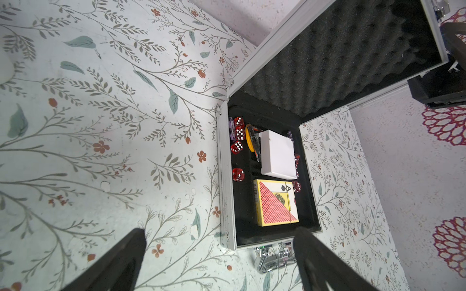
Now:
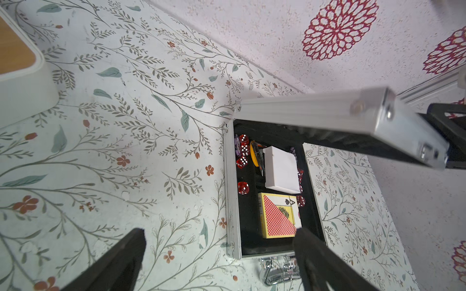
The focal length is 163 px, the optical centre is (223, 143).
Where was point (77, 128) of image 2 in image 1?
[41, 108]
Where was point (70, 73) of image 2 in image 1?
[28, 40]
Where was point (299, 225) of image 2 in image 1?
[295, 211]
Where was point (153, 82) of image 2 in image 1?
[135, 56]
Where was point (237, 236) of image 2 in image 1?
[231, 225]
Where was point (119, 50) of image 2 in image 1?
[91, 15]
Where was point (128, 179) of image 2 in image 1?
[108, 167]
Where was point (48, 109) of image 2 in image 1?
[1, 84]
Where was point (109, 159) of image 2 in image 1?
[83, 145]
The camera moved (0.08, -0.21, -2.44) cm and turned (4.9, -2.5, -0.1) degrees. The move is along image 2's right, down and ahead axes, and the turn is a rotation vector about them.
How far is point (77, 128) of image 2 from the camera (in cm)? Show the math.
Match in image 1: (41, 108)
Lens distortion: small
With the camera's turn undone = (41, 108) rotated by (-4.9, 2.5, 0.1) degrees = (59, 123)
Parallax in x = 59 − 77 = -18 px
Pixels from centre = 59 − 223 = -164 px
Depth = (focal length × move right − pixels from centre × move ahead) ÷ parallax = (163 × 0.08 − (-164) × (-2.44)) ÷ (-18) = (13.04 − 400.16) ÷ (-18) = -387.12 ÷ (-18) = 21.5 cm
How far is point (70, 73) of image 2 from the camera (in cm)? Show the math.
Match in image 1: (28, 40)
Lens distortion: small, but non-square pixels can throw off triangulation
Estimated depth ≈ 22.7 cm
